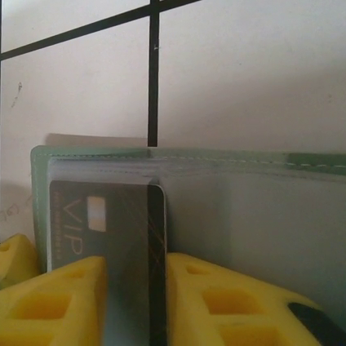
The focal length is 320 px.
1. How far do the arm's fingertips sit from the black VIP card at (110, 219)?
Options: 3 in | 1 in | 2 in
1 in
2. Whether the card holder at (259, 215) is to the gripper's right.
Options: No | Yes
Yes
3. distance from camera to the card holder at (259, 215)?
Options: 3 in | 2 in | 5 in
3 in
